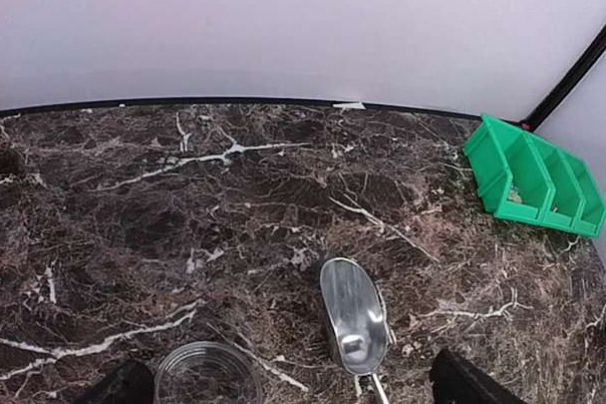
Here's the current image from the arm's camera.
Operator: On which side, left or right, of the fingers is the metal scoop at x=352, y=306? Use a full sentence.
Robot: Relative to the gripper, the metal scoop at x=352, y=306 is on the right.
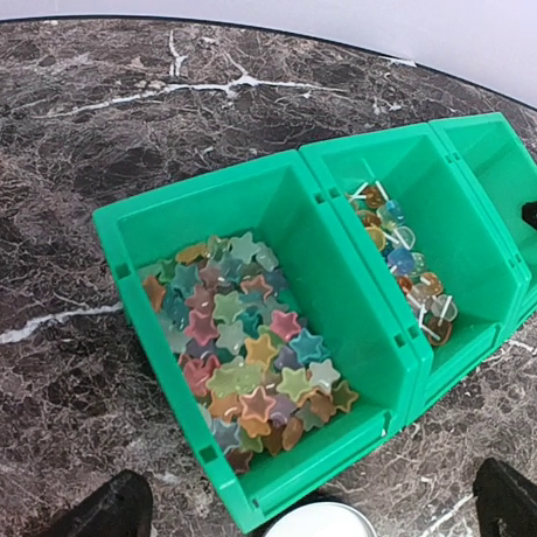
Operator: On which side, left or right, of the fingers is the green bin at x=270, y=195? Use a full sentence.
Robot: Relative to the gripper, the green bin at x=270, y=195 is on the left.
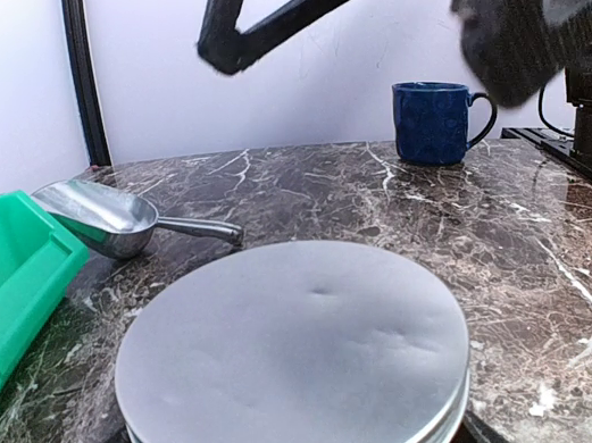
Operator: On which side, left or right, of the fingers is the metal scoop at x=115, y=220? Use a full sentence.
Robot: Relative to the gripper, the metal scoop at x=115, y=220 is on the left.
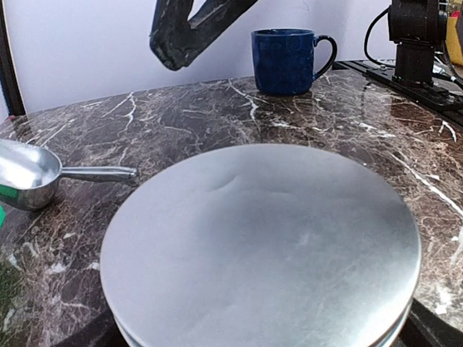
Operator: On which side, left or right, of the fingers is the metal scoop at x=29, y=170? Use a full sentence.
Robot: Relative to the gripper, the metal scoop at x=29, y=170 is on the left.
